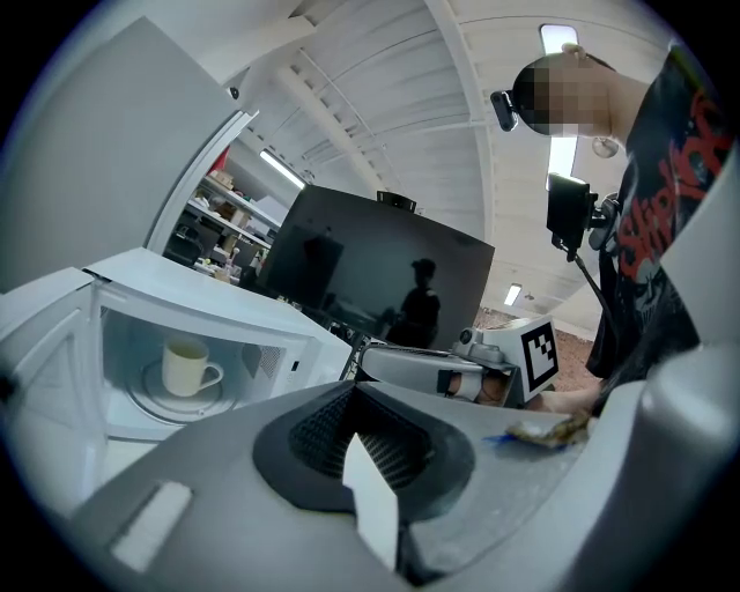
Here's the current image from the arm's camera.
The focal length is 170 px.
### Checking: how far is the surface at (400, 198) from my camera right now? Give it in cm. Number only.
95.9

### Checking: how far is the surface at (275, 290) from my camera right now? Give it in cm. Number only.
89.6

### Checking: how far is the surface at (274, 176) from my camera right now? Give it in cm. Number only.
272.5

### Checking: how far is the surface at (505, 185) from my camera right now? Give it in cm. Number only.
142.8

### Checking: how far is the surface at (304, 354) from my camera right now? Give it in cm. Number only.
31.5

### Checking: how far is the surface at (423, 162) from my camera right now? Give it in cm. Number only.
168.6

